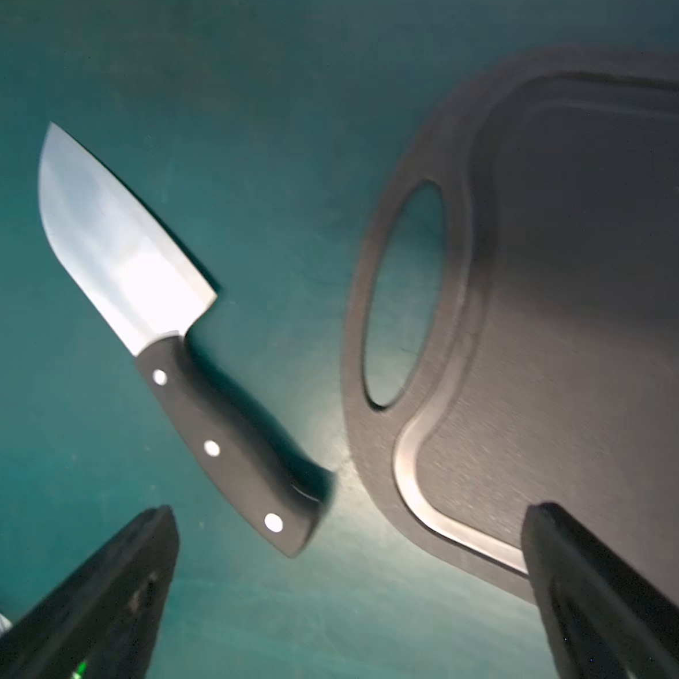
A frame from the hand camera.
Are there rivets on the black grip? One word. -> Yes
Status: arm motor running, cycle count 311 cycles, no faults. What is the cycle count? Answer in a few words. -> 311 cycles
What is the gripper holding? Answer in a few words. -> Nothing, it's empty
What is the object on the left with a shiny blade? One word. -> Knife
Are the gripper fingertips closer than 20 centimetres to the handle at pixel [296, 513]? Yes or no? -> Yes.
